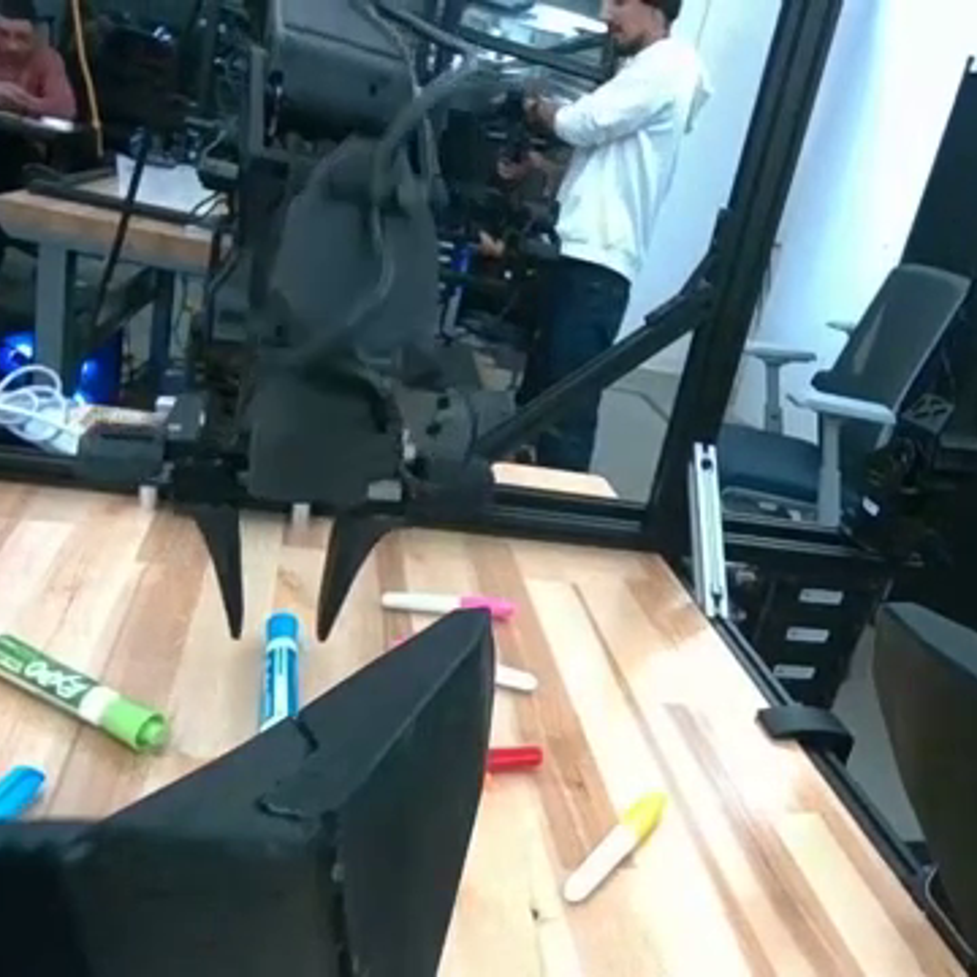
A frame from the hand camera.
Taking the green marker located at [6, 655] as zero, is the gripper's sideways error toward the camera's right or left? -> right
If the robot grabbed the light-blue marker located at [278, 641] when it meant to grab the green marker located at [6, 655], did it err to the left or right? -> right
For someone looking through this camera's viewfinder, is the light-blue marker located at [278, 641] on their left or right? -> left
